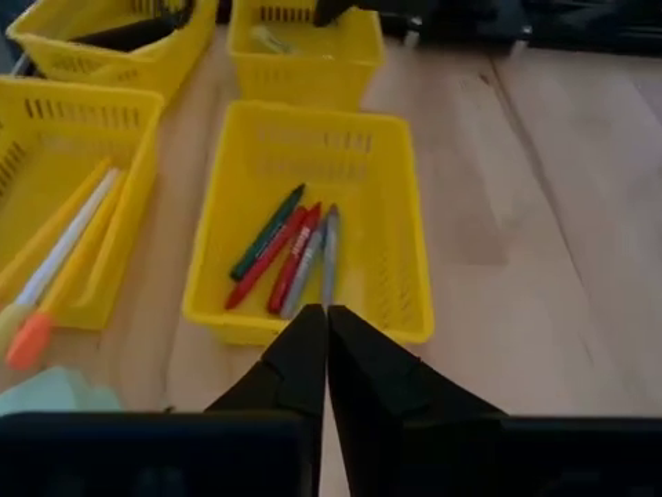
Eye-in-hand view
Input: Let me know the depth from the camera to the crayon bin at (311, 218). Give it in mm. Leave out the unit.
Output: 292
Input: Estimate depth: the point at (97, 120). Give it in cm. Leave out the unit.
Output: 28.0
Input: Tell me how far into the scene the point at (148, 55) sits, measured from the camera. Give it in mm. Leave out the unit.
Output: 312
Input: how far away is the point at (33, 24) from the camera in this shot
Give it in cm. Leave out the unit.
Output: 30.1
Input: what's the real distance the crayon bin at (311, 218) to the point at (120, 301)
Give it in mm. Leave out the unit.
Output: 127
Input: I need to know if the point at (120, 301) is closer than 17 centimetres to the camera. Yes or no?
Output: No
